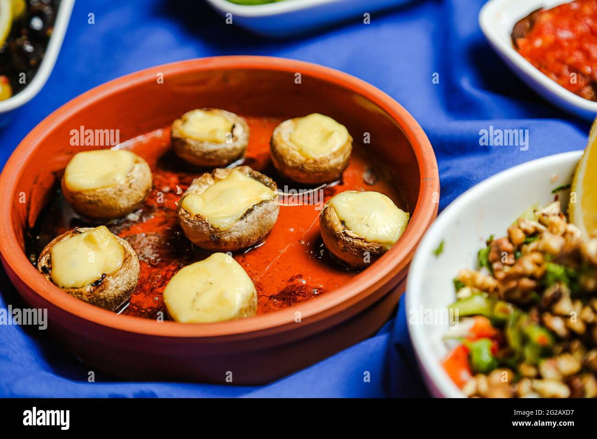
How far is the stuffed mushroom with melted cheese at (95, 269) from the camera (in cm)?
39.9
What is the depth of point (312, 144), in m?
0.450
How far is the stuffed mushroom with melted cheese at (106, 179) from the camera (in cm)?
43.8
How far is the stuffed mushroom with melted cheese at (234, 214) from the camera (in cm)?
41.9
